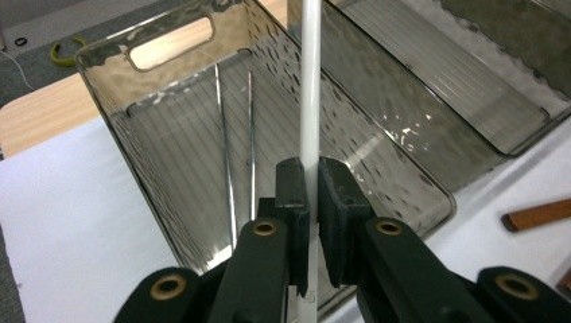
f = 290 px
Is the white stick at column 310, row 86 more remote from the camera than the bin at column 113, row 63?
No
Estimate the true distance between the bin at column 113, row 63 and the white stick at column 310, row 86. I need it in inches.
Approx. 10 in
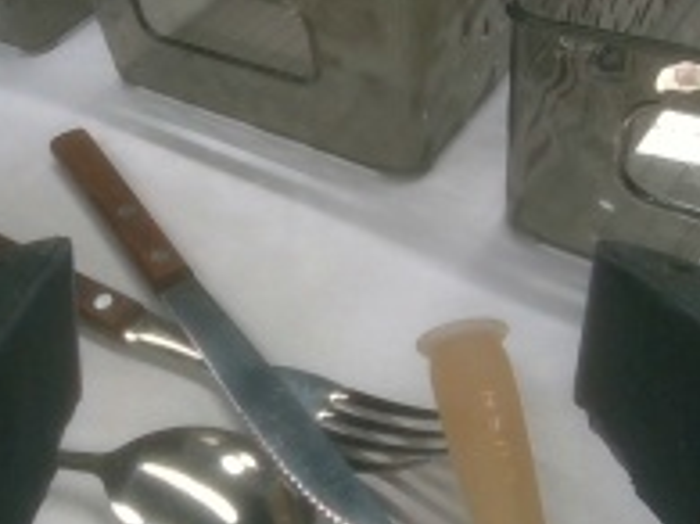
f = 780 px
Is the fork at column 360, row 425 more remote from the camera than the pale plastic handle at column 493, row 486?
Yes
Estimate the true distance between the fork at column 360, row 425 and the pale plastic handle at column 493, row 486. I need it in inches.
Approx. 2 in
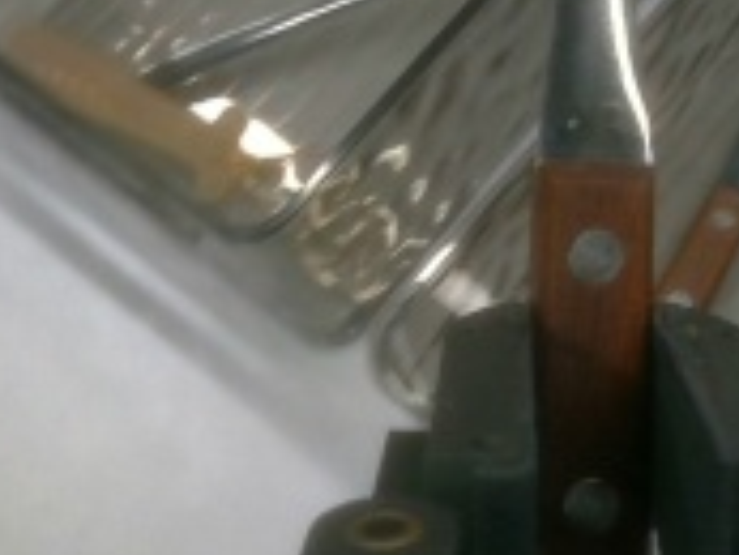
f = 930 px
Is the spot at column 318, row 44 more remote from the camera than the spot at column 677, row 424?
Yes
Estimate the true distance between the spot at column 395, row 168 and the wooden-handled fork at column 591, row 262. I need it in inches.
Approx. 5 in
